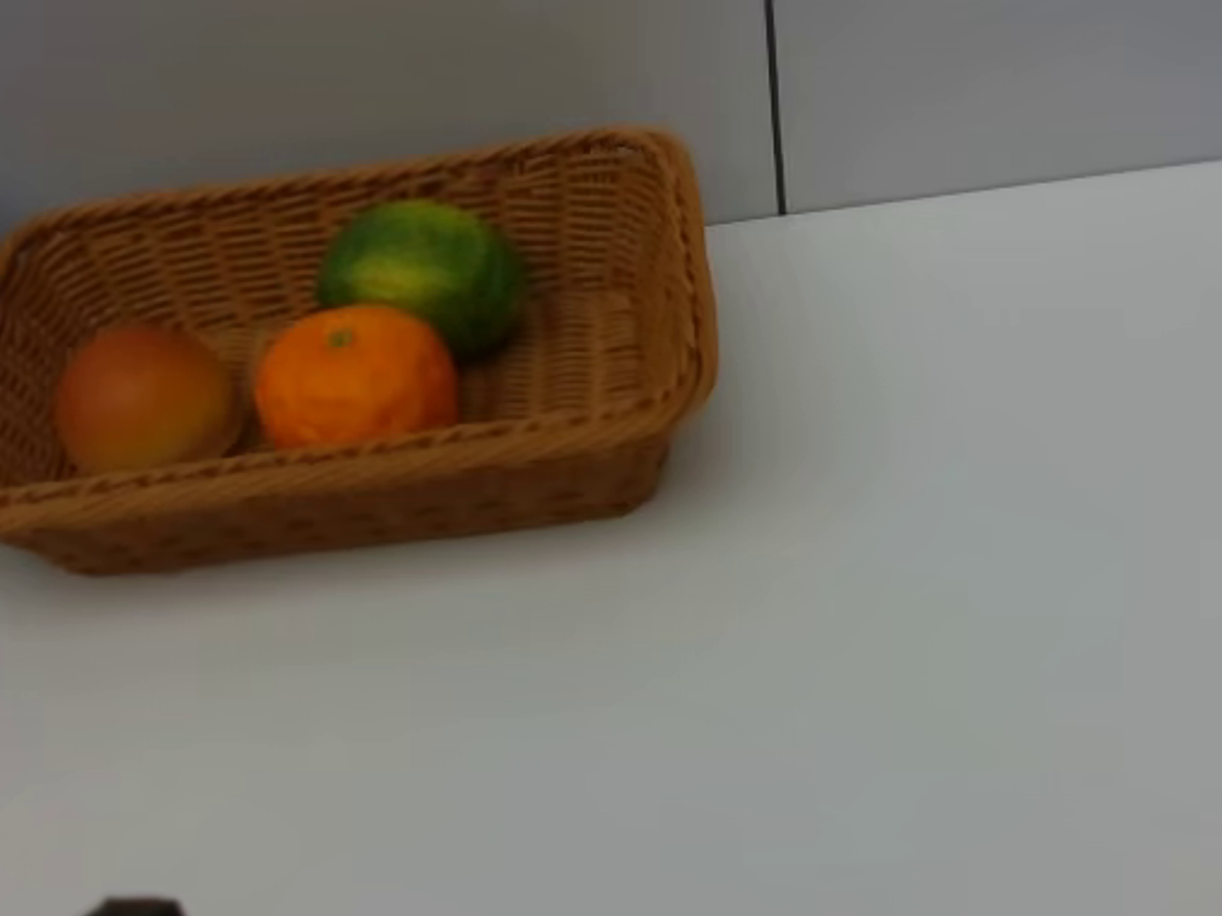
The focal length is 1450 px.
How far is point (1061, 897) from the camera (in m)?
0.418
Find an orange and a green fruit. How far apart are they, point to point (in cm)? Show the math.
Orange: at (357, 372), depth ≈ 52.0 cm
Green fruit: at (427, 259), depth ≈ 56.6 cm
Difference across the image ≈ 5.4 cm
Depth difference = 56.6 − 52.0 = 4.6 cm
Straight-line distance = √(difference across the image² + depth difference²) = √(5.4² + 4.6²) = 7.1 cm
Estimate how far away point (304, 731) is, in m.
0.499
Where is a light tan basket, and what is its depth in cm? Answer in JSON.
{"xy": [637, 283], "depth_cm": 61.3}
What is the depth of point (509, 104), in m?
0.612
